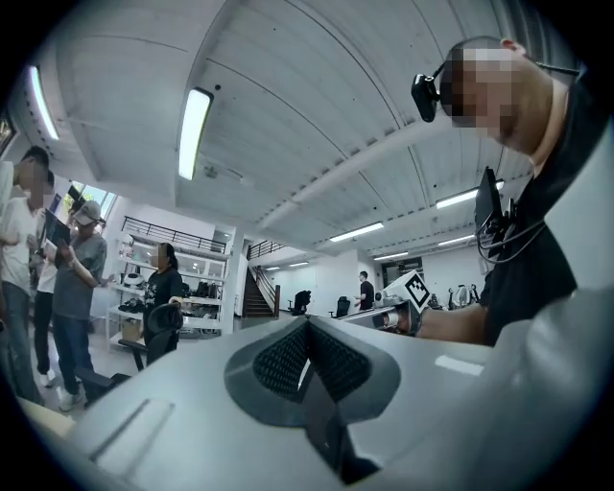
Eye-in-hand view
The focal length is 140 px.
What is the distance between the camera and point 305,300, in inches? 172.8 inches.
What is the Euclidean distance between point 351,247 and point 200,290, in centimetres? 630.3 centimetres.
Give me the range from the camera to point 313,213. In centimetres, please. 297.1 centimetres.
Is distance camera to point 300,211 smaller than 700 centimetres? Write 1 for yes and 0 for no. 1
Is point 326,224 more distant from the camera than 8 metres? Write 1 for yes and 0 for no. 0
